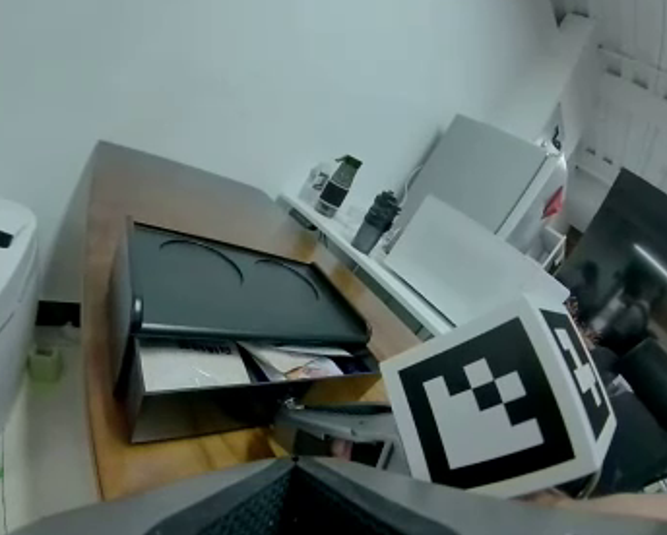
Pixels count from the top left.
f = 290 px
How far away does the box @ column 235, row 287 sit from the point where this was shot? Tell me briefly.

I'd estimate 0.249m.

Estimate how far from the lens the spot at column 142, row 466 is. Tell me briefly.

Approximately 0.134m.

How much extra distance from the camera does the spot at column 295, row 68 have compared with the spot at column 146, row 282? Tell me briefly.

by 0.742m

What's the z-distance of the spot at column 417, row 175 from the camera? Tell me briefly.

That's 1.515m.

What's the range from the camera to the spot at column 462, row 357? Tell me briefly.

Its depth is about 0.105m.

What is the distance between the camera and the spot at column 508, row 442? Tell me briefly.

Estimated at 0.084m.

The spot at column 371, row 78 is how far from the camera? Tell me briefly.

Looks like 1.108m.

